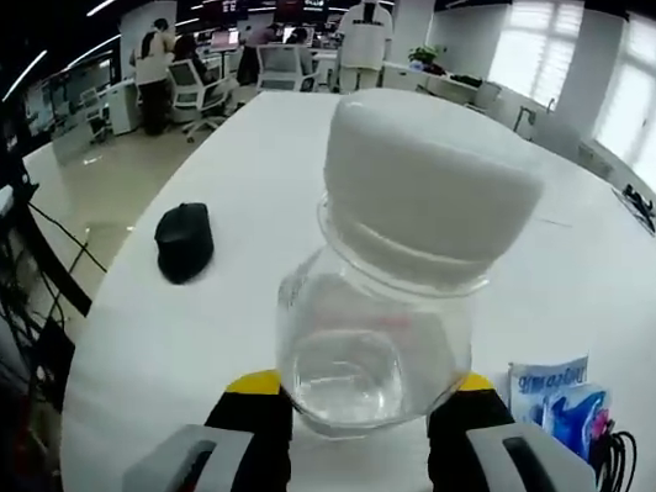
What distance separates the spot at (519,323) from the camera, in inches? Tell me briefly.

About 7.9 inches from the camera.

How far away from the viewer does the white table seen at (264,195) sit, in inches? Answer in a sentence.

It's roughly 12.5 inches from the lens.

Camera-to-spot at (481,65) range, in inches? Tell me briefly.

Looks like 125.1 inches.

